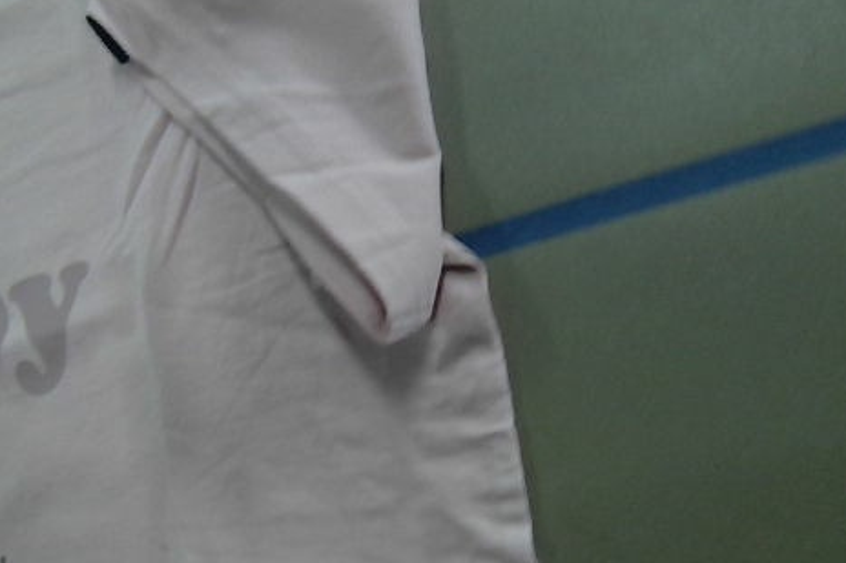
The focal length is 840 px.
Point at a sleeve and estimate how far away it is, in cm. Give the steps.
Location: (278, 44)
Edge pixels: (238, 173), (416, 14)
Apparent size = √((416 - 238)² + (173 - 14)²) = 239 px
Physical size ≈ 7.4 cm
Depth = focal length × physical size / apparent size = 840 × 7.4 / 239 = 26.0 cm
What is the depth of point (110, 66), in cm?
30.2
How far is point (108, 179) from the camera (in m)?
0.297
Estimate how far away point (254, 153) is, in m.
0.262
